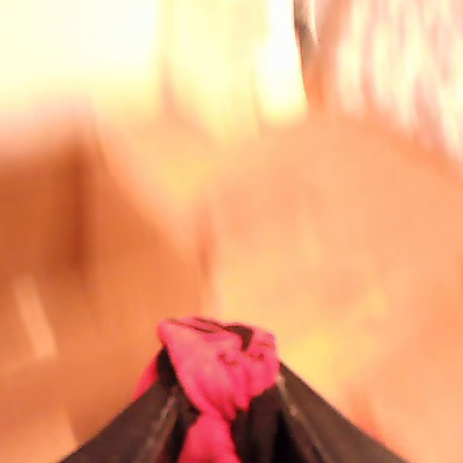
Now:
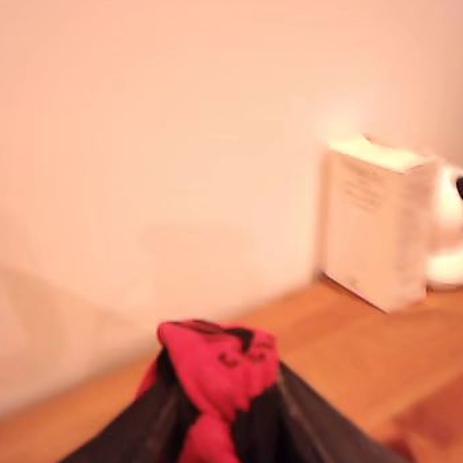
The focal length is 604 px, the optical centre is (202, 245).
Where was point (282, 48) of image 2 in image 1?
out of view
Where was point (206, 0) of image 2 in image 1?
out of view
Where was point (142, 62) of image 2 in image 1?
out of view
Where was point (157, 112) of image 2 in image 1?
out of view
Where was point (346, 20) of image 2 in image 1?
out of view
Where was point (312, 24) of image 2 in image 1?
out of view
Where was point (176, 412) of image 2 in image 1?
on the gripper
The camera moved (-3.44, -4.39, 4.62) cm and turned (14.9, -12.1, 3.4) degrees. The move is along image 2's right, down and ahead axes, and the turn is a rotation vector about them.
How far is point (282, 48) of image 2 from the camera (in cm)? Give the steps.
Same point in image 1: out of view, so can't triangulate
Depth by eye ≈ 50.7 cm
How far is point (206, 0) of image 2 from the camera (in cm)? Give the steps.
Same point in image 1: out of view, so can't triangulate
Depth by eye ≈ 45.1 cm
